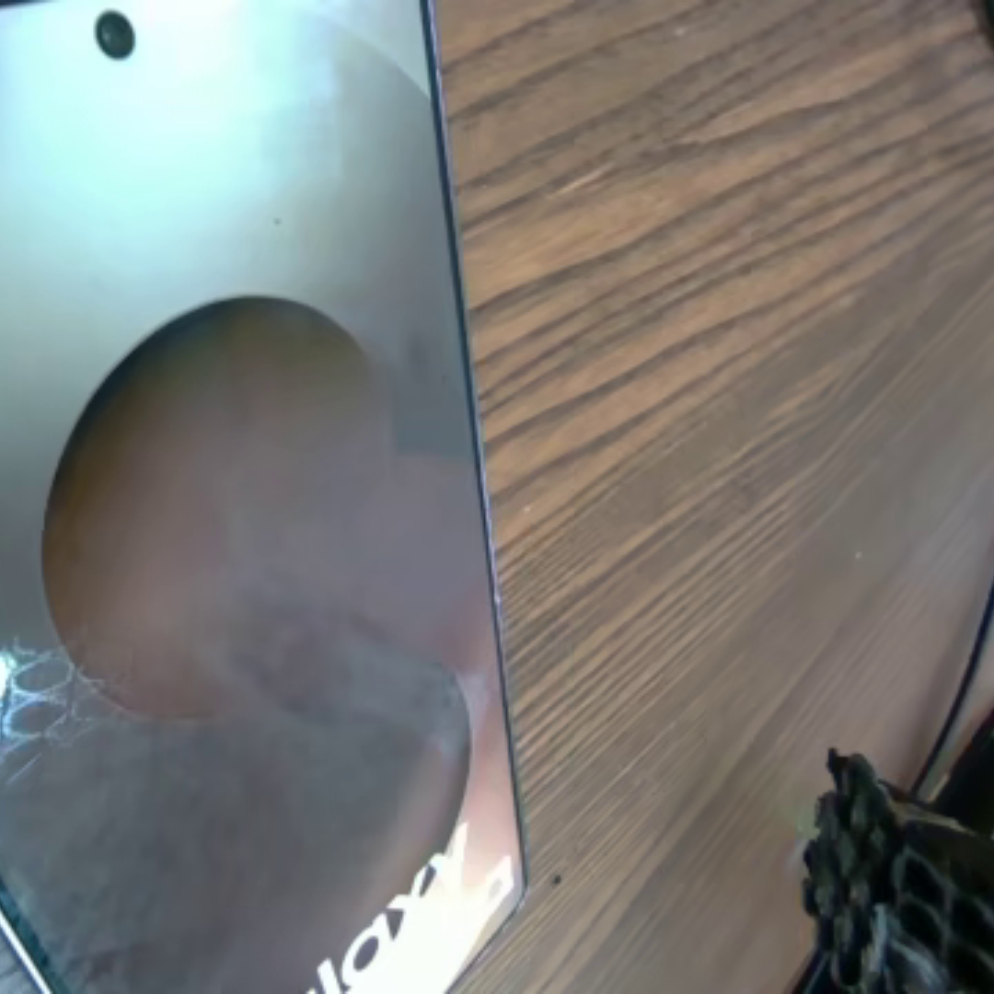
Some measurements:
what in-plane offset gets the end effector aligned with the phone in the wrist cam view
A: right: 32 mm and down: 58 mm
B: left: 32 mm and up: 58 mm
C: right: 32 mm and up: 58 mm
D: left: 32 mm and down: 58 mm
Answer:
B
Along the gripper's pointing direction, how far is the fingertip plane from the phone?
Answer:
7 mm.
